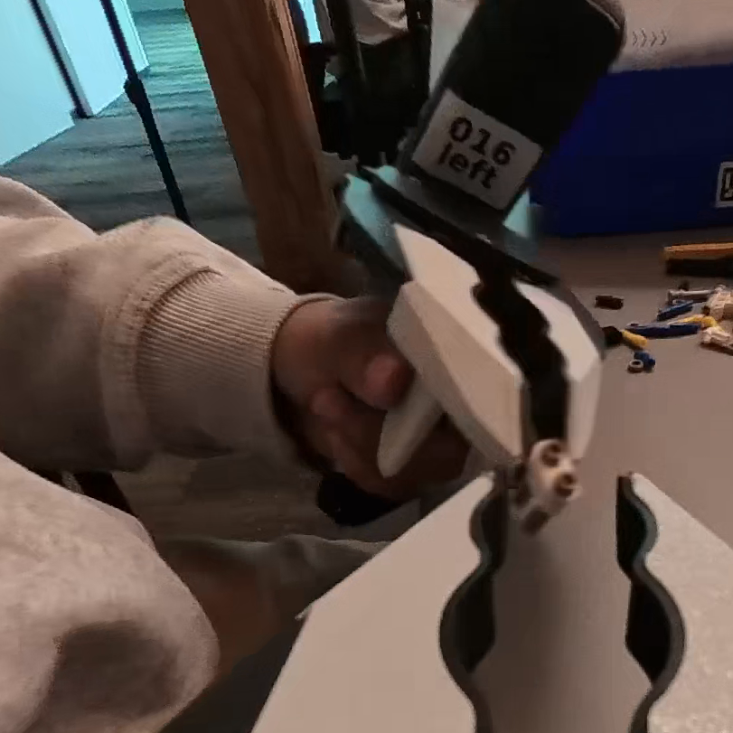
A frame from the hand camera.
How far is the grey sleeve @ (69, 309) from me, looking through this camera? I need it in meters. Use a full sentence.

The depth of the grey sleeve @ (69, 309) is 0.348 m.

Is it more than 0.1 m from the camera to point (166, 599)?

yes

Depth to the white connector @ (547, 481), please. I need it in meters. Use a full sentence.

The distance from the camera to the white connector @ (547, 481) is 0.154 m.

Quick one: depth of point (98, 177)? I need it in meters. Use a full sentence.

The estimated depth of point (98, 177) from the camera is 4.208 m.

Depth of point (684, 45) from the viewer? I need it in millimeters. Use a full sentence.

Relative to the camera, point (684, 45) sits at a depth of 478 mm.

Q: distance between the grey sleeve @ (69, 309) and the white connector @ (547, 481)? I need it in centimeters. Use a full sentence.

The 3D distance between the grey sleeve @ (69, 309) and the white connector @ (547, 481) comes to 24.9 cm.

